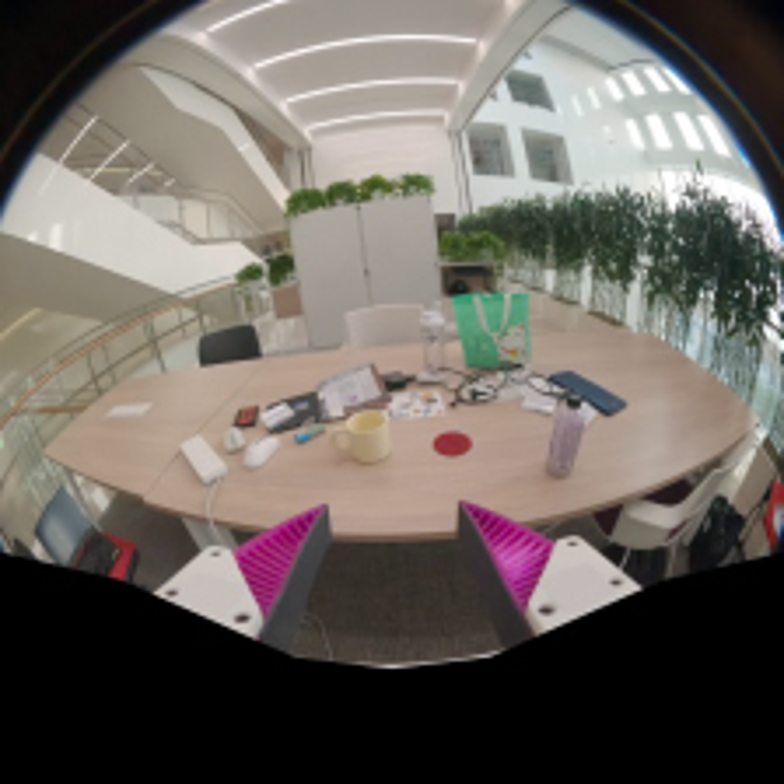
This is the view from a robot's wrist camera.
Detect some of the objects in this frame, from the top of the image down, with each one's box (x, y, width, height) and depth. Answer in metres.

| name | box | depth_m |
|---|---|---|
| white cabinet | [290, 196, 151, 150] | 3.043 |
| green tote bag | [452, 294, 80, 74] | 0.990 |
| white chair | [346, 304, 78, 42] | 1.457 |
| clear plastic bottle | [420, 308, 24, 74] | 0.983 |
| black chair | [200, 326, 62, 42] | 1.776 |
| clipboard with paper | [315, 364, 77, 56] | 0.968 |
| dark blue keyboard | [550, 371, 76, 45] | 0.756 |
| purple water bottle | [546, 396, 38, 84] | 0.512 |
| yellow mug | [329, 410, 63, 52] | 0.643 |
| red round coaster | [434, 430, 38, 25] | 0.705 |
| white power strip | [178, 434, 50, 52] | 0.701 |
| white computer mouse | [245, 438, 35, 31] | 0.691 |

